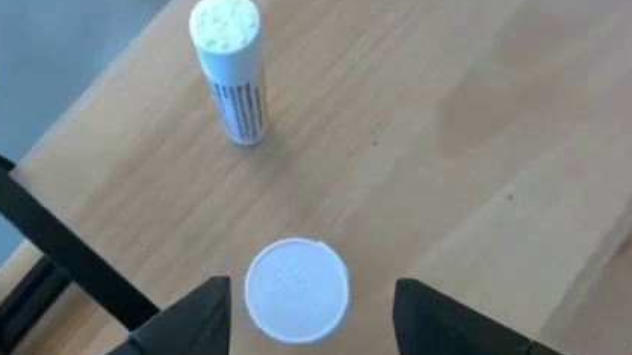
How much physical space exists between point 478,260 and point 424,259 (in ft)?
0.066

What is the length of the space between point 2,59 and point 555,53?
1438 millimetres

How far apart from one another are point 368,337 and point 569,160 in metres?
0.103

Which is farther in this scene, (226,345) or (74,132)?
(74,132)

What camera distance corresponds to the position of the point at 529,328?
0.181 m

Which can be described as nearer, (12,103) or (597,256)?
(597,256)

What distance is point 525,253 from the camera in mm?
188

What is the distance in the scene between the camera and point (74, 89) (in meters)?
1.252

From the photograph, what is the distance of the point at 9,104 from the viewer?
123.5 cm

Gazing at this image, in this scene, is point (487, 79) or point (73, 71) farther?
point (73, 71)

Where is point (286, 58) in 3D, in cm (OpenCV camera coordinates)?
(-1.3, -4.9, 20.5)

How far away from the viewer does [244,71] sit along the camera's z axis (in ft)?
0.455

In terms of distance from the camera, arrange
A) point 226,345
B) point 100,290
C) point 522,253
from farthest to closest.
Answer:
point 522,253 → point 100,290 → point 226,345

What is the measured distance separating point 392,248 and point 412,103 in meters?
0.059

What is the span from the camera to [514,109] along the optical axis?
0.201m

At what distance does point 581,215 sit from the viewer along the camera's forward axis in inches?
7.59

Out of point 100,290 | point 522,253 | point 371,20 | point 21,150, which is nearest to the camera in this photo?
point 100,290

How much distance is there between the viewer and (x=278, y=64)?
204 millimetres

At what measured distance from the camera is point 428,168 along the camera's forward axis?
0.642ft

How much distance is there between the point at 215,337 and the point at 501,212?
0.461 feet

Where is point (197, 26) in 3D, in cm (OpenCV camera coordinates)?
(-3.1, -4.0, 13.0)

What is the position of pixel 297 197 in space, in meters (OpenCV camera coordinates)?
(-0.008, 0.008, 0.191)
